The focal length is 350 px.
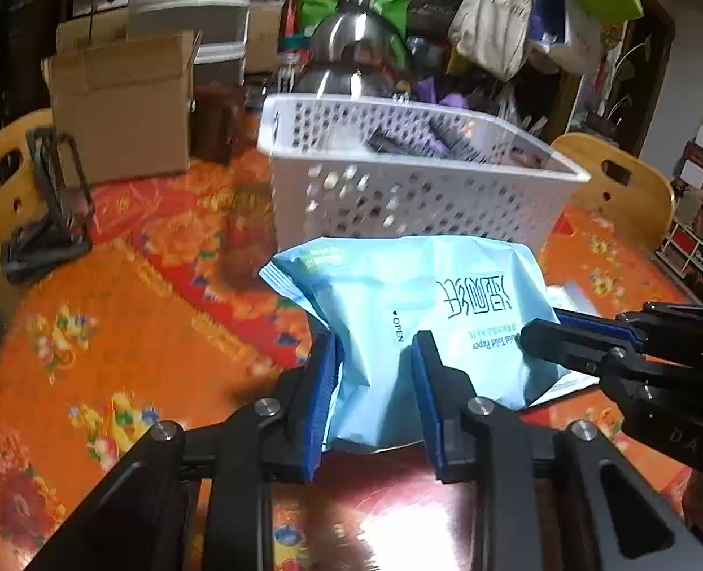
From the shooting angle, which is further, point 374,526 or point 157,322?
point 157,322

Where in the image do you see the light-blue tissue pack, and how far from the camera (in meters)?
(427, 311), 0.140 meters

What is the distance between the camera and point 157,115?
0.37m

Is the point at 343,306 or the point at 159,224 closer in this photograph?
the point at 343,306

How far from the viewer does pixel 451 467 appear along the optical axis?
0.226 feet

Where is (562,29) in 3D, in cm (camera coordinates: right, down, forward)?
(53.2, -64.0, 57.6)

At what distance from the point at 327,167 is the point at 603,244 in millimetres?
463

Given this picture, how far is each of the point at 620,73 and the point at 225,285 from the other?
8.813 ft

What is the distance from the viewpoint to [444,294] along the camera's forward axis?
0.15m

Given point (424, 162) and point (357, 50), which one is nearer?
point (424, 162)

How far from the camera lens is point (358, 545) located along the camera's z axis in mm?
149

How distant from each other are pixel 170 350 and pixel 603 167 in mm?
997

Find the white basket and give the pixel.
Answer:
(416, 198)

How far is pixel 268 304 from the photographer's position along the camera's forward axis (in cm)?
27.8

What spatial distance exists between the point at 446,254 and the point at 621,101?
97.83 inches

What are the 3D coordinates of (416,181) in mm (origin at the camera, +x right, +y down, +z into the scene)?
(45, -72, 233)

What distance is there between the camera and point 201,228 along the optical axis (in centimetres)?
34.6

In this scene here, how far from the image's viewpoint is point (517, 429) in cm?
7.0

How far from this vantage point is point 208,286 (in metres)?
0.28
